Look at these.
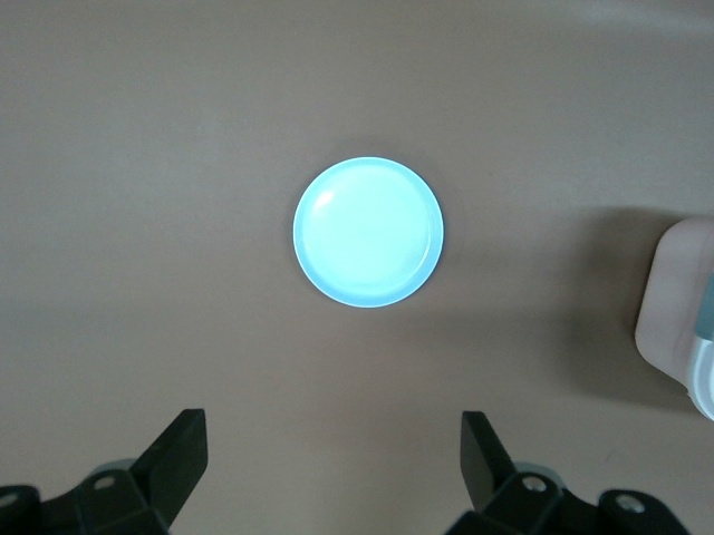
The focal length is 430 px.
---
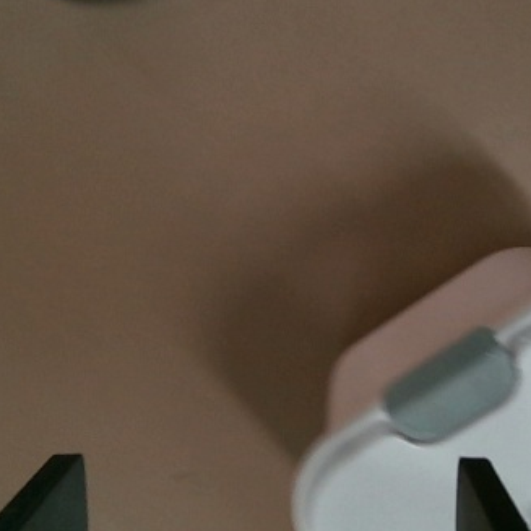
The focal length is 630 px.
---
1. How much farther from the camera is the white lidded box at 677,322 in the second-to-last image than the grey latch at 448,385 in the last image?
174 millimeters.
